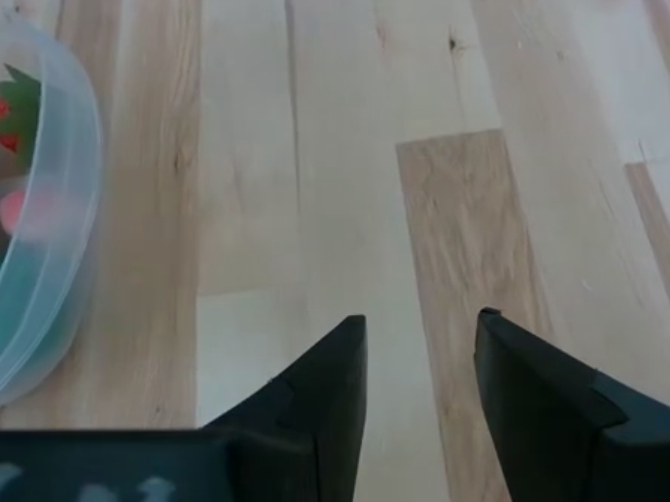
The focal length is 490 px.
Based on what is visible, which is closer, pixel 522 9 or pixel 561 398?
pixel 561 398

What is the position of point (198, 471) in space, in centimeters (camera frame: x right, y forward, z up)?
(-1.0, 3.6, -1.6)

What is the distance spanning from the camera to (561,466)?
0.064m

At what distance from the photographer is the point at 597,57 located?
20.5cm

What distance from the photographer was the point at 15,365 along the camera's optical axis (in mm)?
156

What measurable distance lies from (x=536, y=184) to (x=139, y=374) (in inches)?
6.78

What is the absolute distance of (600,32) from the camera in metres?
0.210

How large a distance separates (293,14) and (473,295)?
6.51 inches

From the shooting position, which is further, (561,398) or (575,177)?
(575,177)

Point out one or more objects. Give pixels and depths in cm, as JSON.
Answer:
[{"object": "tupperware", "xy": [47, 230], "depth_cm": 16.3}]

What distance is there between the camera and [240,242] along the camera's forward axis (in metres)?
0.203

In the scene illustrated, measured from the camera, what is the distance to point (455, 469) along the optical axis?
160mm

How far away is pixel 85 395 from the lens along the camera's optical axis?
0.191m

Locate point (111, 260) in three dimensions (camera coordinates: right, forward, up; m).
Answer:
(-0.093, 0.210, -0.004)

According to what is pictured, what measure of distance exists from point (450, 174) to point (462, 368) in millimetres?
79

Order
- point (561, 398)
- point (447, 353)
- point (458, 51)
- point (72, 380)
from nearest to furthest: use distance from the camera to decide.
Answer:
point (561, 398)
point (447, 353)
point (72, 380)
point (458, 51)

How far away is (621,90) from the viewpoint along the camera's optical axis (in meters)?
0.198

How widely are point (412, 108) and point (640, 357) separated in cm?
13.4
